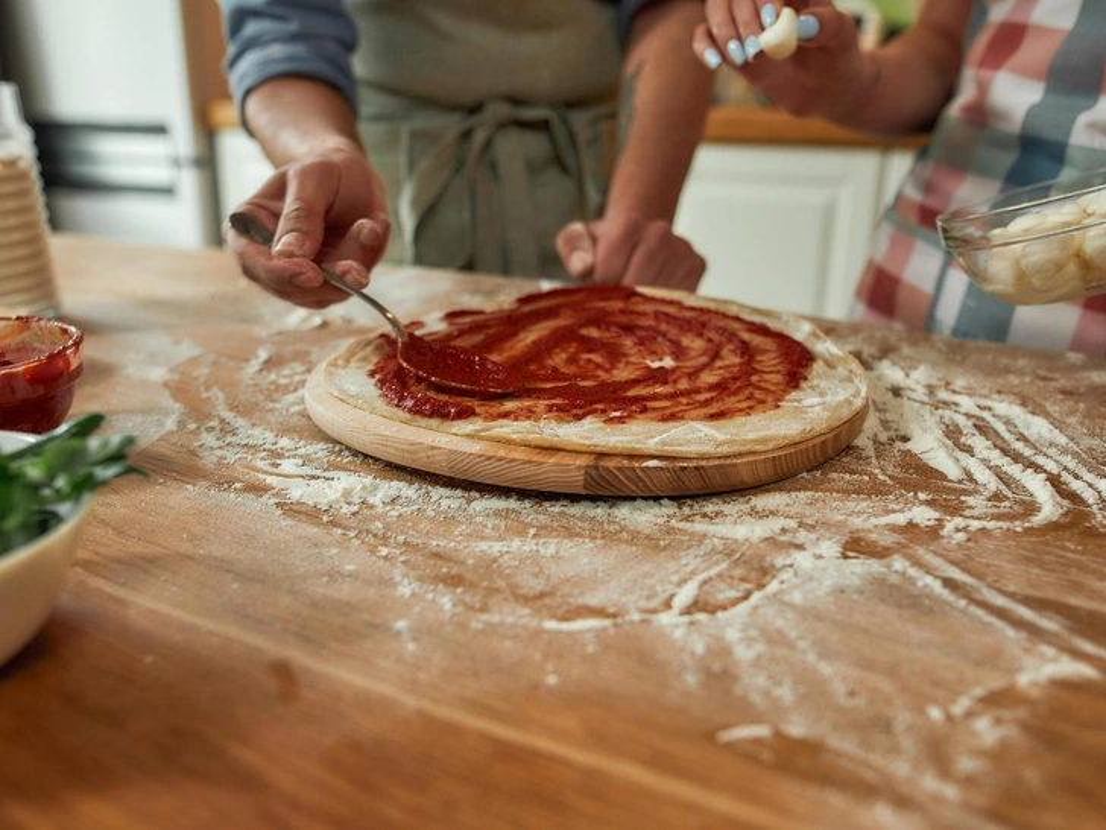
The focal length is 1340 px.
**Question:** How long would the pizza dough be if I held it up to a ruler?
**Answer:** Around 30.7 cm long.

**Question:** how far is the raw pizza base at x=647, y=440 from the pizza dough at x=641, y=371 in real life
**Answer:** 11.9 cm

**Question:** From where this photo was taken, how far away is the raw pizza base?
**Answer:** Around 70.9 cm.

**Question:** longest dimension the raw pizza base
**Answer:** 29.3 cm, roughly.

